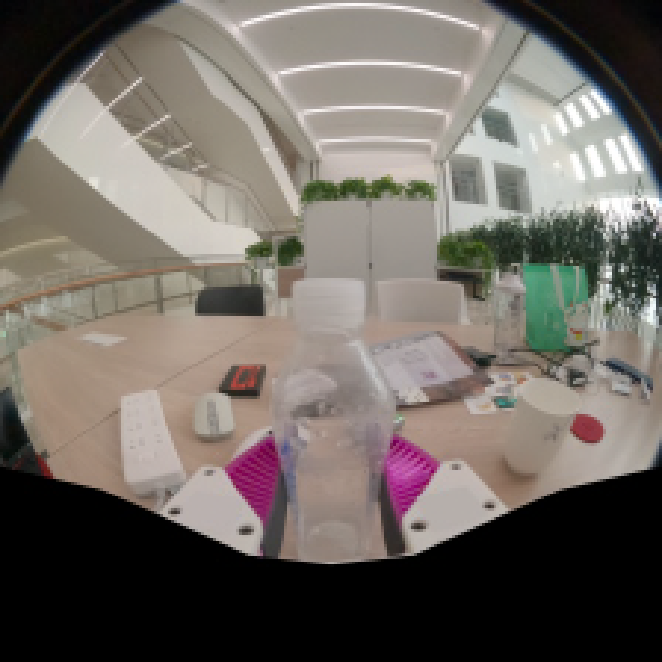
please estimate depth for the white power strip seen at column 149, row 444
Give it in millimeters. 224 mm
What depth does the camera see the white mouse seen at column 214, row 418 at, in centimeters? 30.6 cm
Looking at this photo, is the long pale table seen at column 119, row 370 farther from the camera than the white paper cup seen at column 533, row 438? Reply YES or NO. YES
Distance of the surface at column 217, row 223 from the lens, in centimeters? 412.3 cm
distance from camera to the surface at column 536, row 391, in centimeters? 21.7 cm
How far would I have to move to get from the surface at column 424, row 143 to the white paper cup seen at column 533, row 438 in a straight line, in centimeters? 842.4 cm
